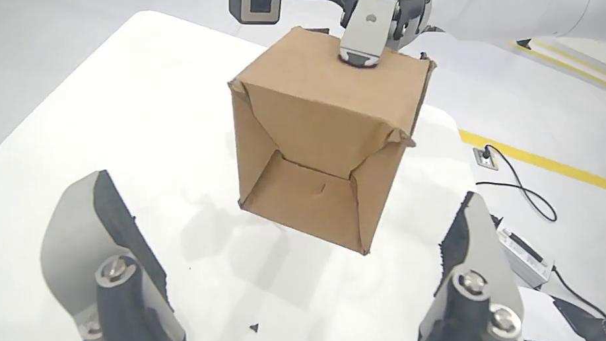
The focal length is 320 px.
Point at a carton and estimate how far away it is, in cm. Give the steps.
Location: (319, 136)
Edge pixels: (234, 115), (400, 158)
Span in pixels = sqrt((400 - 234)**2 + (158 - 115)**2) = 171 px
Physical span ~ 7.4 cm
Depth = focal length * physical span / span in pixels = 320 * 7.4 / 171 = 13.8 cm
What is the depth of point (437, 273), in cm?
36.9
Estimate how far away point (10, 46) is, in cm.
120.8
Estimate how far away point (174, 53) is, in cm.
47.0
